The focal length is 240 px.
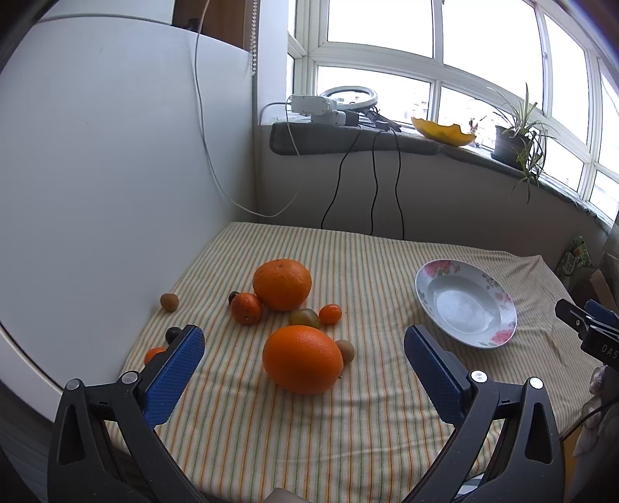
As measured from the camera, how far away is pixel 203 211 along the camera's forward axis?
0.395 metres

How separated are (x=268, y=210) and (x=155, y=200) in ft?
1.303

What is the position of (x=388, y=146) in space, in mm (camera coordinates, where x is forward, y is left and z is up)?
(497, -198, 262)

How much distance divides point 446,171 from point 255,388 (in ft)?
2.007

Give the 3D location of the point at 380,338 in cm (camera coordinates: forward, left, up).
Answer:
(26.5, -9.1, -9.8)

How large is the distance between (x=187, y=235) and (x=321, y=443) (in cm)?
34.9

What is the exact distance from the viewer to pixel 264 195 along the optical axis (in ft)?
2.067

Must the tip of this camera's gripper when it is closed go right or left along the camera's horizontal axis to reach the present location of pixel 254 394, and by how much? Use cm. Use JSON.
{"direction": "left", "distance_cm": 5.0}

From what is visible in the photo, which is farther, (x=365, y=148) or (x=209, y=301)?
(x=365, y=148)

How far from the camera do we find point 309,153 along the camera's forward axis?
54.4 centimetres

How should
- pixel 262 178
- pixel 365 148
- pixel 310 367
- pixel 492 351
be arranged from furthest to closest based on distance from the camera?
pixel 262 178, pixel 365 148, pixel 492 351, pixel 310 367

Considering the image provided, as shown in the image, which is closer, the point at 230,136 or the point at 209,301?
the point at 209,301

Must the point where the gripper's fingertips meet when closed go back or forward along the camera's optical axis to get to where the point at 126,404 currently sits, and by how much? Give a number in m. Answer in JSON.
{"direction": "back", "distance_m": 0.084}

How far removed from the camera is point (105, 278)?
7.66 inches

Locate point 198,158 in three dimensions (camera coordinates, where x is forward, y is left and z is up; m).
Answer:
(0.347, 0.179, 0.166)

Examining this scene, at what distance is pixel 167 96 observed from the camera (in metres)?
0.229

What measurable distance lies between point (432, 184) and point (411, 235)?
0.518 feet

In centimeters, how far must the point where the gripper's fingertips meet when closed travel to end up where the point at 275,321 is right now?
16.9

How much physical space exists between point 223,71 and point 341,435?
574mm

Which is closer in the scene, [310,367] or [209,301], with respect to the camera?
[310,367]

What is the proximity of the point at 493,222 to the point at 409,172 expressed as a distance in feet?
1.061

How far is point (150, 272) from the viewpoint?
276 millimetres

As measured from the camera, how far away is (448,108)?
97.7 centimetres

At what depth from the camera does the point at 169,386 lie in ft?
0.224

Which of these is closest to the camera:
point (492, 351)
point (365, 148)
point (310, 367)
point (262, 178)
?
point (310, 367)

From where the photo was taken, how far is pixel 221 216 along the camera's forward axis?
1.529ft

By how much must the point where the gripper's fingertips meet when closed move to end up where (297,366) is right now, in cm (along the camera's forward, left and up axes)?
(5.4, 0.6, -5.7)
